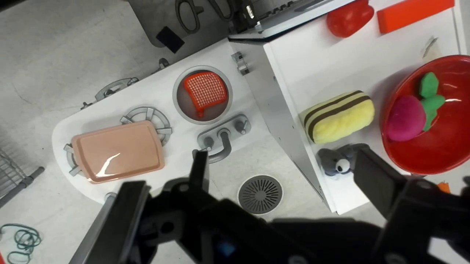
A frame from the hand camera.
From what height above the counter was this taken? 358mm
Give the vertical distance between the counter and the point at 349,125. 47mm
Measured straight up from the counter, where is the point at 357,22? 32mm
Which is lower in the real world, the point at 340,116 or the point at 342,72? The point at 342,72
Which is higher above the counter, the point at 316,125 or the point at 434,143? The point at 316,125
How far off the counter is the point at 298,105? 0mm
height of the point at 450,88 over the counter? 15mm
